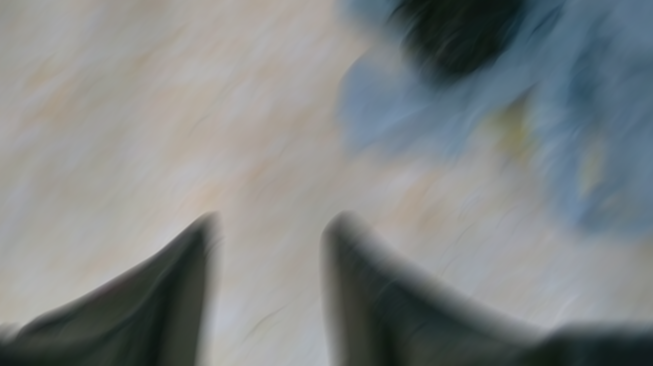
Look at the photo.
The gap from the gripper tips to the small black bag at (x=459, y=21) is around 14 cm.
